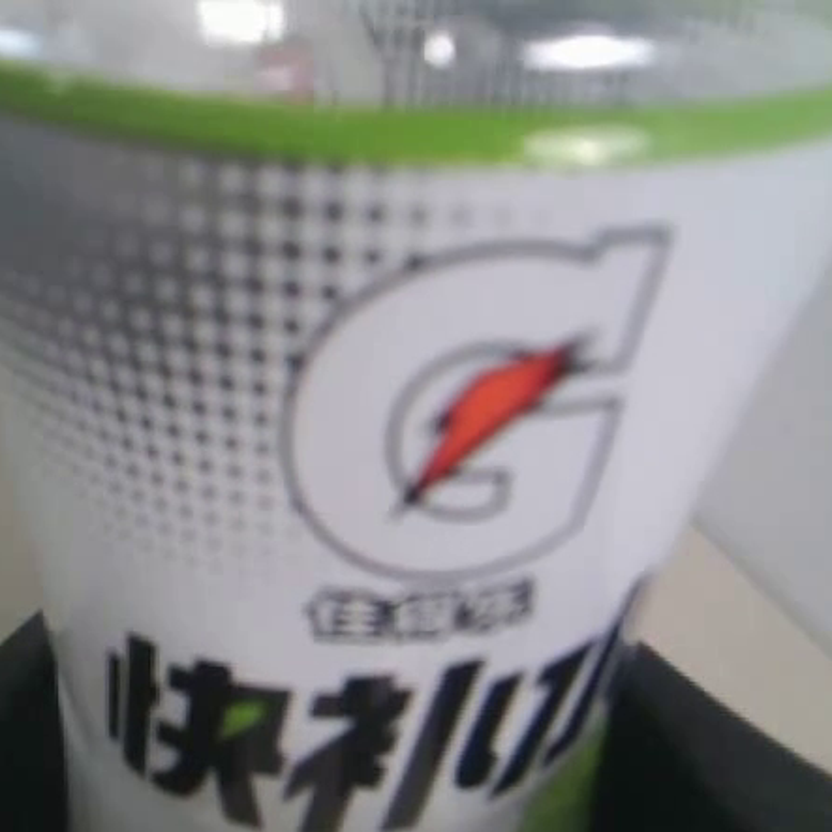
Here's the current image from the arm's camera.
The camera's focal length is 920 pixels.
Q1. Give the up/down error between the gripper's forward axis and the bottle @ (378, 310), measured in the wrist camera view. In centimetres, please.
A1. 6 centimetres up.

Q2. What depth does the camera see the bottle @ (378, 310) at, in centimetres?
A2. ~5 centimetres.

